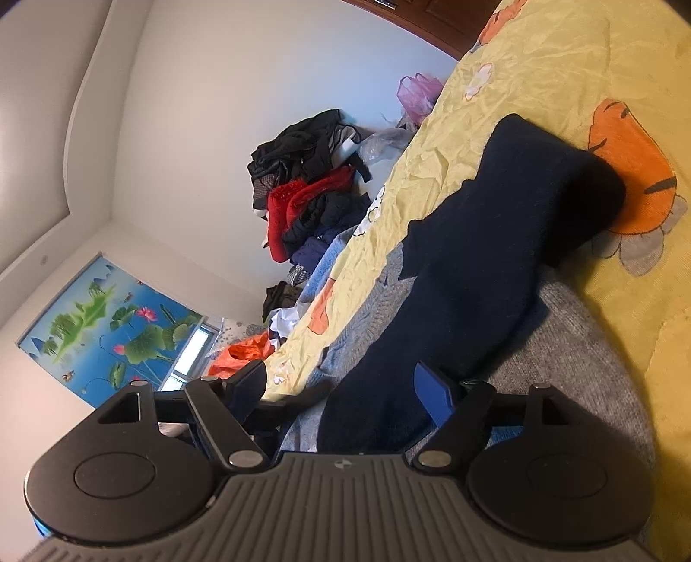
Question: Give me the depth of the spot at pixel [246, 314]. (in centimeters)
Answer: Approximately 290.1 centimeters.

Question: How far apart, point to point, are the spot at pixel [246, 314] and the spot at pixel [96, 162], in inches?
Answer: Approximately 81.6 inches.

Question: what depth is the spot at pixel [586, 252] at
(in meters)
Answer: Approximately 0.099 meters.

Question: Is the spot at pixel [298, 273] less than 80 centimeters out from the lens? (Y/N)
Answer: N.

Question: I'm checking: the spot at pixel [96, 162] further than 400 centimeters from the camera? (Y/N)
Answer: N.

